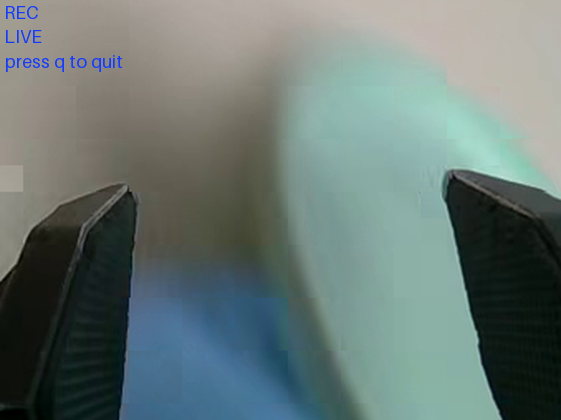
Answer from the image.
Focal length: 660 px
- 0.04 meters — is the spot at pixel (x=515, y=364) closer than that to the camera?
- No.
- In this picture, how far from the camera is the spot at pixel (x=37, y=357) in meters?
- About 0.062 meters.
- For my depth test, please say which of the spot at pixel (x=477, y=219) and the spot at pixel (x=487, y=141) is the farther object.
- The spot at pixel (x=487, y=141).
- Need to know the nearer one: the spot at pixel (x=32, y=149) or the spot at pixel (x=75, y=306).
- The spot at pixel (x=75, y=306).
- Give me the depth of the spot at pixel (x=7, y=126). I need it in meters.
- About 0.171 meters.
